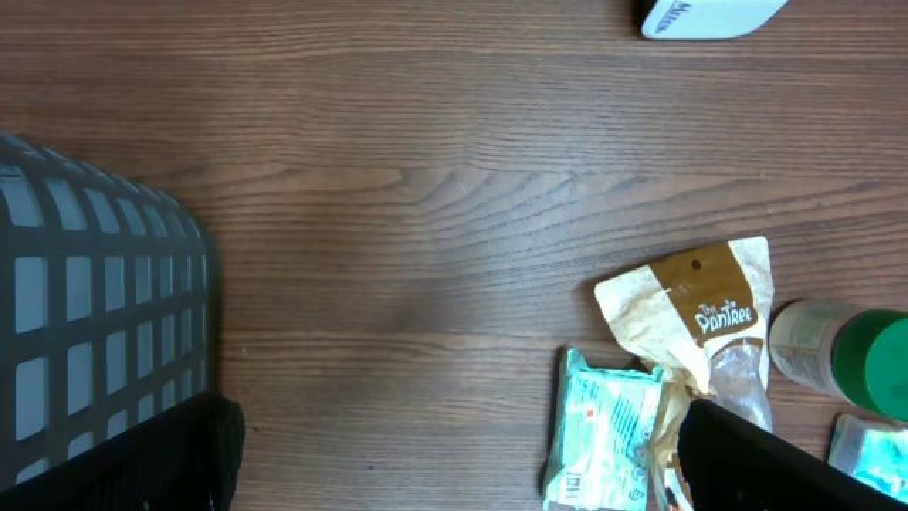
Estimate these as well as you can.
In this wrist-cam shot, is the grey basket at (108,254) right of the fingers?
no
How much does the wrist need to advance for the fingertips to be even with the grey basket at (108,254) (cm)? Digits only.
10.7
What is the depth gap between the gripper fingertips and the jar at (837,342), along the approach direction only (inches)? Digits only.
6.7
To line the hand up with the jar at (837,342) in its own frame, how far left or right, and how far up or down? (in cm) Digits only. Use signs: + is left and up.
-24.7, -10.8
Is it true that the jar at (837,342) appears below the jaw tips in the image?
no
